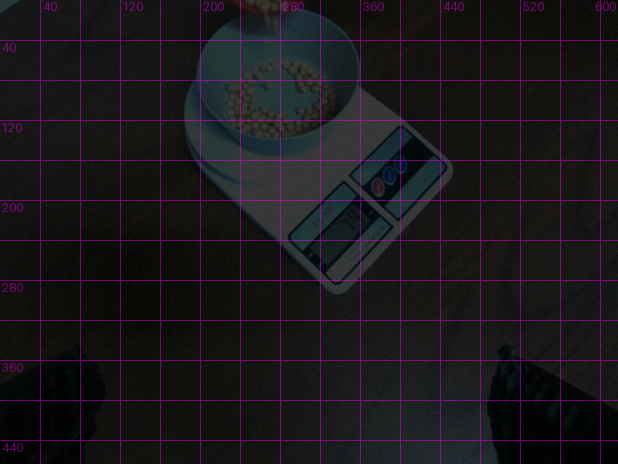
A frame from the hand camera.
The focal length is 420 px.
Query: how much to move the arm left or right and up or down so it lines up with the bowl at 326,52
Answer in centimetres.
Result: About 2.3 cm to the right and 5.4 cm up.
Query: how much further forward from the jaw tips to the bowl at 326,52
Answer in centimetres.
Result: Looks like 30.1 cm.
